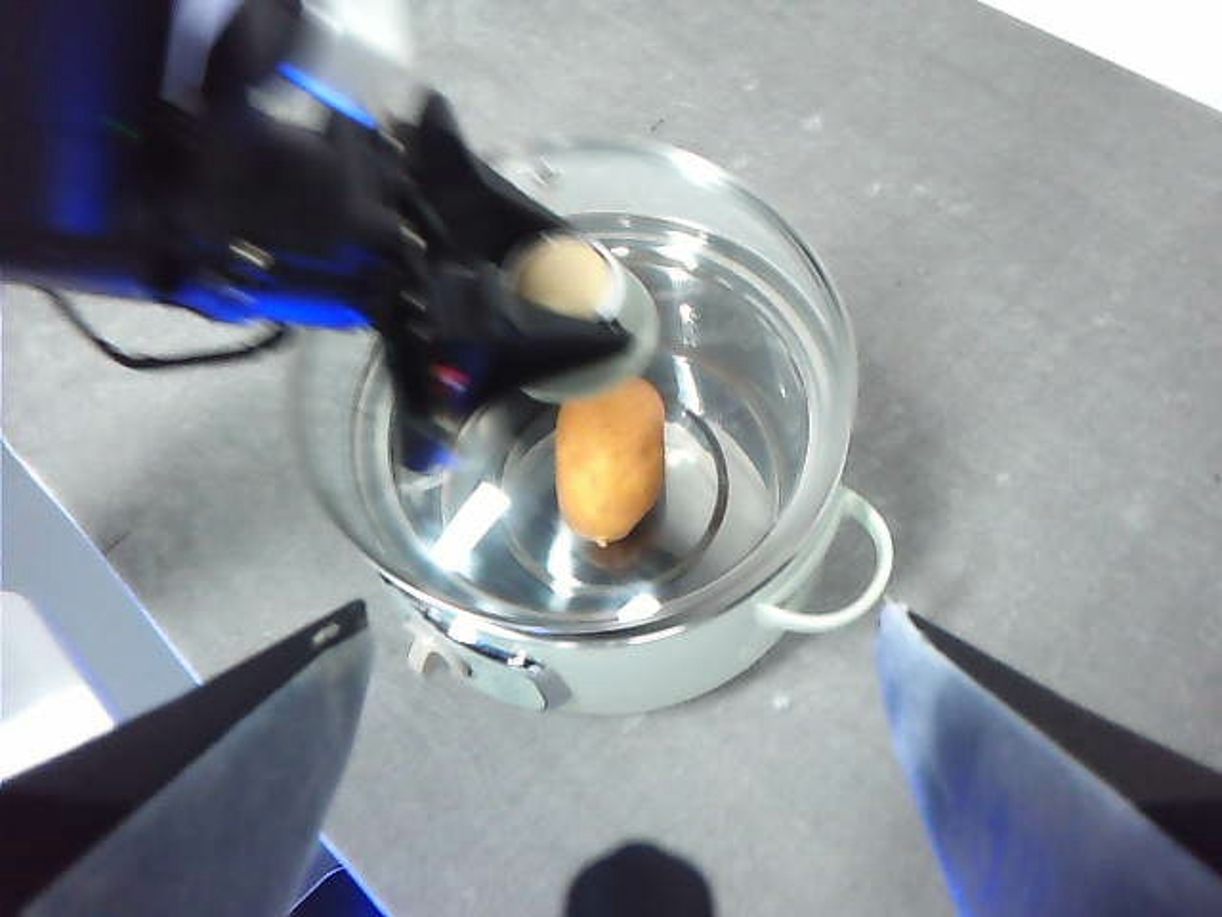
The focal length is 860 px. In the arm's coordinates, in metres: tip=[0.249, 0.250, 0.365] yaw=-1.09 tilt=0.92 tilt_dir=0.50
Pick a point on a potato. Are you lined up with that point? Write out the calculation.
Potato: at (608, 434)
Where the gripper would land, going straight down: (636, 871)
Gap right in the image ≈ -0.014 m
Gap up in the image ≈ 0.185 m
Image right, in the arm's axes = (cos(yaw), sin(yaw)) = (cos(-1.09), sin(-1.09)) = (0.462, -0.887)
Image up, in the arm's axes = (-sin(yaw), cos(yaw)) = (0.887, 0.462)
Move = gap right · image right + gap up · image up = -0.014 · (0.462, -0.887) + 0.185 · (0.887, 0.462) = (0.158, 0.098) m
Target = tip + move = (0.249, 0.250) + (0.158, 0.098) = (0.407, 0.348) m
Distance to move = √(0.158² + 0.098²) = 0.186 m
Lined up (within 0.02 m)? 0.186 ≥ 0.02, so no
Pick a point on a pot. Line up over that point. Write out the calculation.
Pot: at (548, 619)
Where the gripper would land, going straight down: (636, 871)
Gap right in the image ≈ -0.037 m
Gap up in the image ≈ 0.082 m
Image right, in the arm's axes = (cos(yaw), sin(yaw)) = (cos(-1.09), sin(-1.09)) = (0.462, -0.887)
Image up, in the arm's axes = (-sin(yaw), cos(yaw)) = (0.887, 0.462)
Move = gap right · image right + gap up · image up = -0.037 · (0.462, -0.887) + 0.082 · (0.887, 0.462) = (0.056, 0.071) m
Target = tip + move = (0.249, 0.250) + (0.056, 0.071) = (0.305, 0.321) m
Distance to move = √(0.056² + 0.071²) = 0.090 m
Lined up before moving (within 0.02 m)? 0.090 ≥ 0.02, so no
